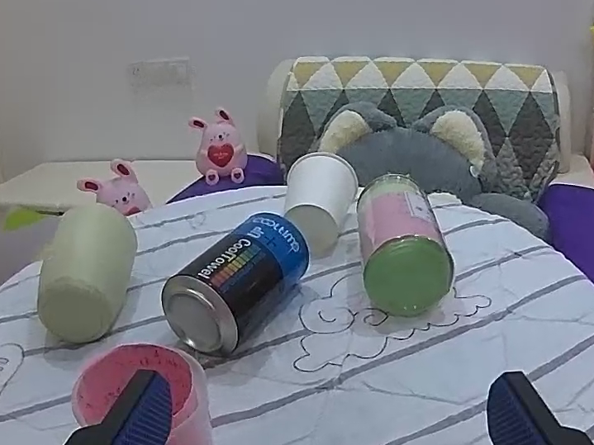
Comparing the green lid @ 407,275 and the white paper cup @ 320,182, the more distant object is the white paper cup.
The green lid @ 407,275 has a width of 0.064 meters.
